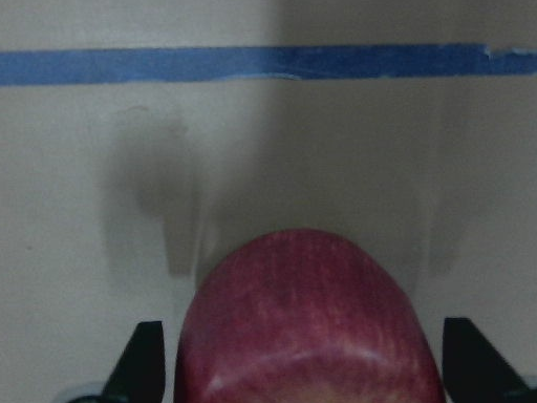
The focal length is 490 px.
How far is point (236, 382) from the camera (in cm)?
11.9
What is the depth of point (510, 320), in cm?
18.2
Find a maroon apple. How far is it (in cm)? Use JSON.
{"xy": [298, 323], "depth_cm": 12.3}
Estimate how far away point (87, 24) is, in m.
0.137
